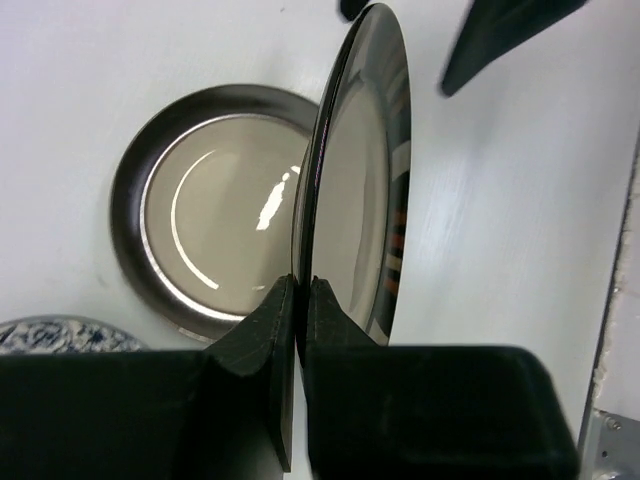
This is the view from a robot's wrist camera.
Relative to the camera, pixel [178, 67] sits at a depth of 36cm.
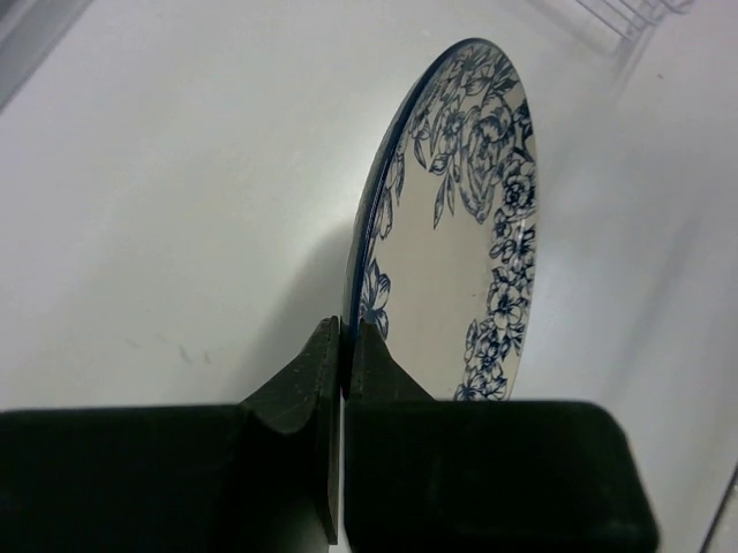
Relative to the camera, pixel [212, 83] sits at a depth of 37cm.
